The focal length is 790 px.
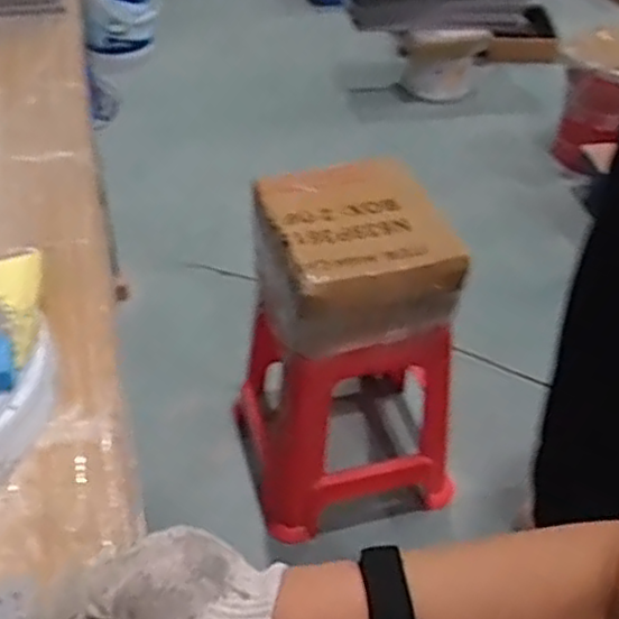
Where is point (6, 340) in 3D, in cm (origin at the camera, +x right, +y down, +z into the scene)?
(-25.1, 2.6, 65.0)

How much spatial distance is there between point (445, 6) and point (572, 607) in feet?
8.151

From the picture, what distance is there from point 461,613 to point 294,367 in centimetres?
85.7

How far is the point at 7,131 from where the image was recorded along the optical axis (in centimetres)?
98.8

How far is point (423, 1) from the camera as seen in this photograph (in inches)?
101.60

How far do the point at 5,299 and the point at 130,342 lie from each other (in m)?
0.998

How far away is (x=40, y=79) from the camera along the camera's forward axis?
3.579ft

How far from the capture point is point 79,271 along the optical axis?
76.2 cm

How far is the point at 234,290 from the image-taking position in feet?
6.479

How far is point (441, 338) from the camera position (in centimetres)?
125.6

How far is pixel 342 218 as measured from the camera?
3.974 feet

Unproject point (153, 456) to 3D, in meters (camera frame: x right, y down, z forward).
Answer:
(-0.314, 0.295, 1.575)

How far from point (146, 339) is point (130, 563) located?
133.0cm

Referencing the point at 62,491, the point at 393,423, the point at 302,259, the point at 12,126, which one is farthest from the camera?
the point at 393,423

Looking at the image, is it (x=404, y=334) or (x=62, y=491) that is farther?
(x=404, y=334)

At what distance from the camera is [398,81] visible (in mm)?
2751

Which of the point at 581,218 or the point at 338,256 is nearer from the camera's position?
the point at 338,256

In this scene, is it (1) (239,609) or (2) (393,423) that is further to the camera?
(2) (393,423)

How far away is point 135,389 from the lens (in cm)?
163.4

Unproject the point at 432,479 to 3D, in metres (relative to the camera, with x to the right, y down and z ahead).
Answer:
(0.226, 0.314, 1.457)

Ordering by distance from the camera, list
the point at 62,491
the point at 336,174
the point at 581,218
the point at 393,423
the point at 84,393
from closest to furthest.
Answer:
the point at 62,491 < the point at 84,393 < the point at 336,174 < the point at 393,423 < the point at 581,218

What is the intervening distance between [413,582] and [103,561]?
170 millimetres

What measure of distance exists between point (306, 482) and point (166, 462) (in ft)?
1.132
